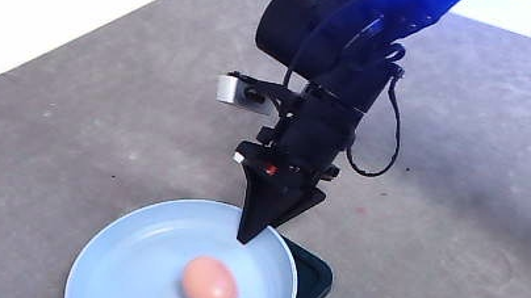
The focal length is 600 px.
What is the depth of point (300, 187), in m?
0.532
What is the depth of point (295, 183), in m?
0.525
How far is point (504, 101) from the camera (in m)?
0.778
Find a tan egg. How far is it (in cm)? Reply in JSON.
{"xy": [210, 290], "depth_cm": 52.7}
